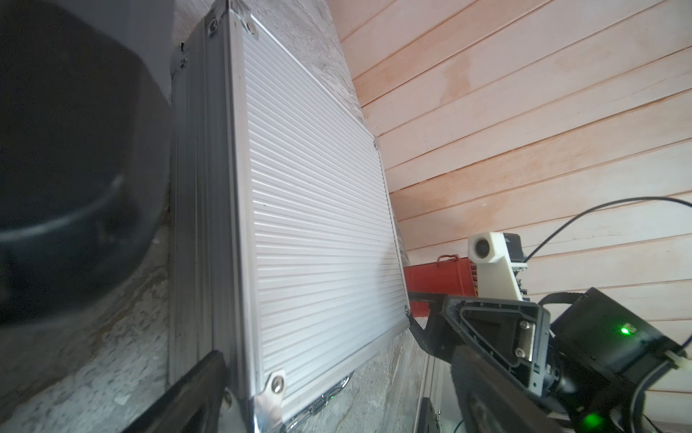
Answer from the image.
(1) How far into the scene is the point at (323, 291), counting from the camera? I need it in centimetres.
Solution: 13.9
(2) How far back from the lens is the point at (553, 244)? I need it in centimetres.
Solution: 45.5
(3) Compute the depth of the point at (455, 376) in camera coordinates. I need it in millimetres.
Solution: 93
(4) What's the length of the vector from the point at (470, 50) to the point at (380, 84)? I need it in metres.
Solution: 0.163
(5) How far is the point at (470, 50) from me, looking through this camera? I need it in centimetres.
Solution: 41.8
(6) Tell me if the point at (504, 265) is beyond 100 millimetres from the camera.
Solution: Yes
